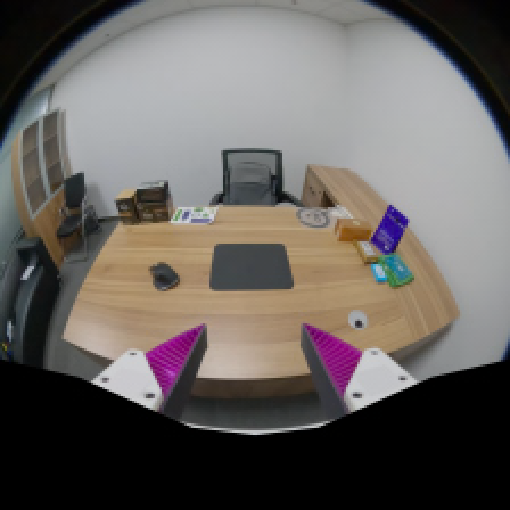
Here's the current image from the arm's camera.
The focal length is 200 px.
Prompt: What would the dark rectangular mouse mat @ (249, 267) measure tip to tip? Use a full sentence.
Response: The true length of the dark rectangular mouse mat @ (249, 267), not its pixel size, is 25.4 centimeters.

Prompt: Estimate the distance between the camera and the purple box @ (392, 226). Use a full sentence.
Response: Along the camera's viewing axis, the purple box @ (392, 226) is 68.3 centimeters out.

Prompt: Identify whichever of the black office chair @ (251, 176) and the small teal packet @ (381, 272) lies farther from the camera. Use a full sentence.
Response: Between the small teal packet @ (381, 272) and the black office chair @ (251, 176), the one that lies farther from the camera is the black office chair.

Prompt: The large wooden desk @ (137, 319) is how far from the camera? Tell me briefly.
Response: The depth of the large wooden desk @ (137, 319) is 47.1 centimeters.

